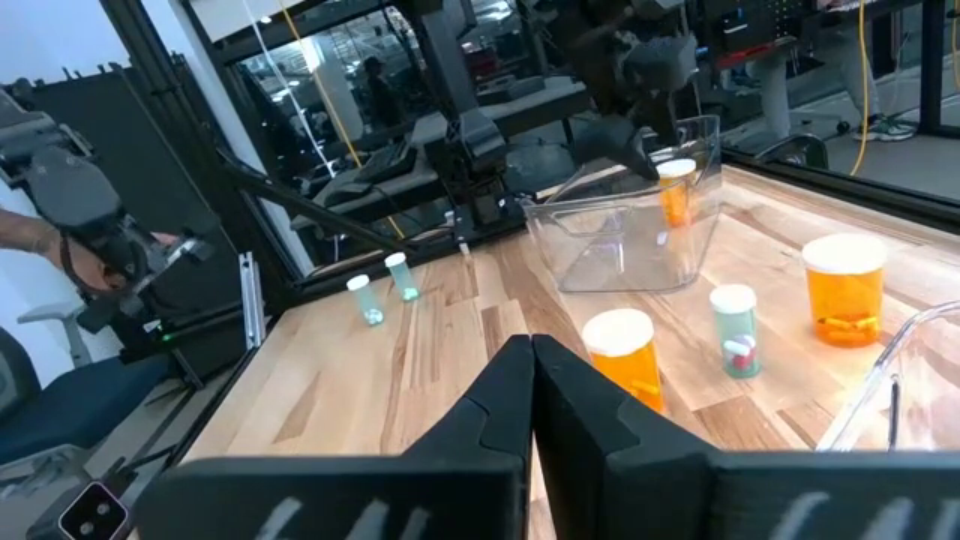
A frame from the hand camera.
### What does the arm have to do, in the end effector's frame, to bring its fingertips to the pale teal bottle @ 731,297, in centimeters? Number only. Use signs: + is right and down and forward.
14.8, 7.4, 19.6

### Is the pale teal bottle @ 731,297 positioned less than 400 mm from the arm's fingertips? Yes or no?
Yes

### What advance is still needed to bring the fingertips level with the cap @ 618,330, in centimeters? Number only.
18.9

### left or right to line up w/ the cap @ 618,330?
right

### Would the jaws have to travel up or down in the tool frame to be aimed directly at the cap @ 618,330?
down

